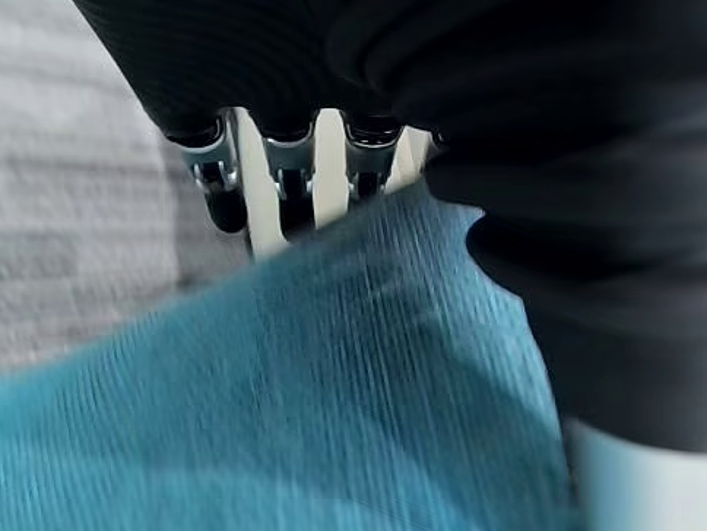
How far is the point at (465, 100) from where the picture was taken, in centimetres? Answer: 6.3 cm.
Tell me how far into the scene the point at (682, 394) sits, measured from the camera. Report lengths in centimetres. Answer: 6.2 cm.
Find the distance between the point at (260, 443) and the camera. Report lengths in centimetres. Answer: 11.2 cm.
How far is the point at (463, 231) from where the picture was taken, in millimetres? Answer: 131 mm.
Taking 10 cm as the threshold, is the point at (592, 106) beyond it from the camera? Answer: No.
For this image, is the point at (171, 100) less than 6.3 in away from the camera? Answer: Yes.
